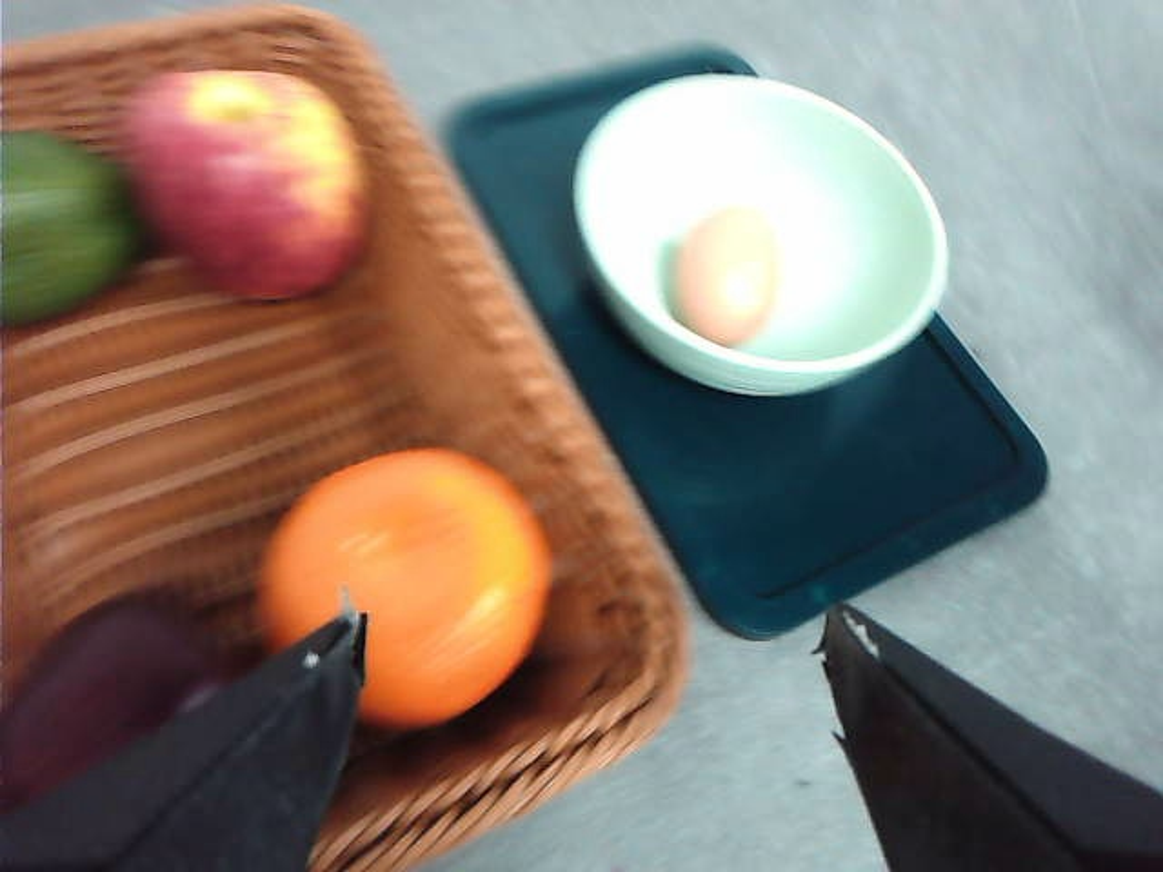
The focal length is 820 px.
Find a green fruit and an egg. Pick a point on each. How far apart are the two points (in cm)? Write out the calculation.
Green fruit: pixel (55, 222), depth ≈ 26.6 cm
Egg: pixel (727, 273), depth ≈ 34.6 cm
Gap in the image plane ≈ 22.8 cm
Depth gap = 34.6 - 26.6 = 8.0 cm
Distance = sqrt(gap in the image plane^2 + depth gap^2) = sqrt(22.8^2 + 8.0^2) = 24.2 cm
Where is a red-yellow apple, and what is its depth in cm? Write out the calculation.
Location: (246, 178)
Opposite edges: (244, 71), (244, 297)
Size in pixels = 297 - 71 = 226 px
Physical size ≈ 7.4 cm
Depth = focal length * physical size / size in pixels = 820 * 7.4 / 226 = 26.8 cm
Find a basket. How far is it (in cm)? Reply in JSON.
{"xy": [457, 364], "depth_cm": 28.3}
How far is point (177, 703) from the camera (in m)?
0.20
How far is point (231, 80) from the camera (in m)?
0.27
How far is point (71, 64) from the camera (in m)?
0.29
